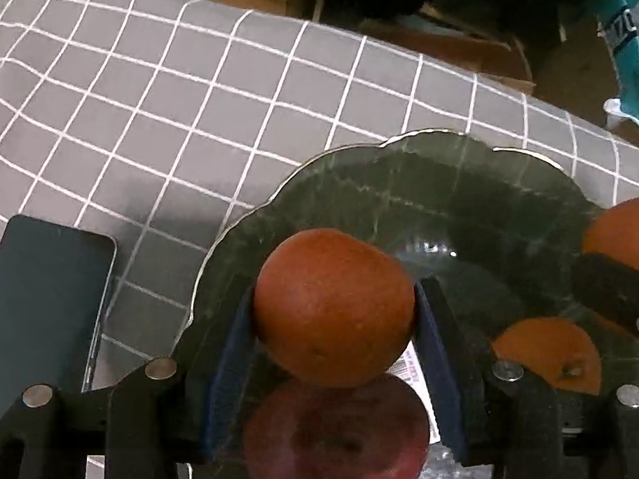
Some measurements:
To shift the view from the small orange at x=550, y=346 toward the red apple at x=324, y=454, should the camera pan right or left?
left
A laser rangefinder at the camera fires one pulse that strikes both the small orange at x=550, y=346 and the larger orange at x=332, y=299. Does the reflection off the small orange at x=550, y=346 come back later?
yes
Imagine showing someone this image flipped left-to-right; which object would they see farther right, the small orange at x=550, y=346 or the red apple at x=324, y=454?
the red apple
